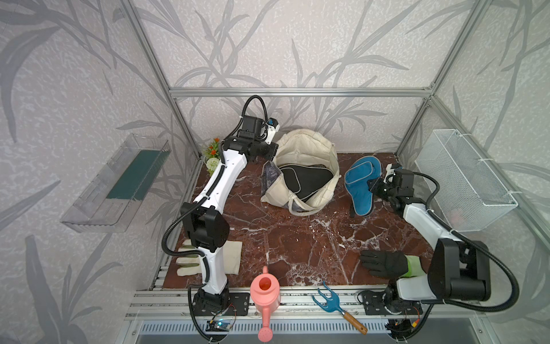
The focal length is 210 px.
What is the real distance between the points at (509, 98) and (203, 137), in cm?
127.7
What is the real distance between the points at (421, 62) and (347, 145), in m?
0.518
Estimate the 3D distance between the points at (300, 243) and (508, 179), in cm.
72.9
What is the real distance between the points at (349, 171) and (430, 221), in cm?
48.9
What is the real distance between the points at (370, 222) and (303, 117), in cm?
61.0
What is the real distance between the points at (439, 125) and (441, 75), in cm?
20.9
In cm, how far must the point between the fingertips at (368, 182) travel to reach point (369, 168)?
5.7
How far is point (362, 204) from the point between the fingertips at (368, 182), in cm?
10.8
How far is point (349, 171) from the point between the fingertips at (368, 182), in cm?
11.7
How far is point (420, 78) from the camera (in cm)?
93.5
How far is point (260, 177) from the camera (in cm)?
111.1
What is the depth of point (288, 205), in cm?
82.9
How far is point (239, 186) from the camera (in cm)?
109.1
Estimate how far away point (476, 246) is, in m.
0.432
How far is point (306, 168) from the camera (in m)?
0.985
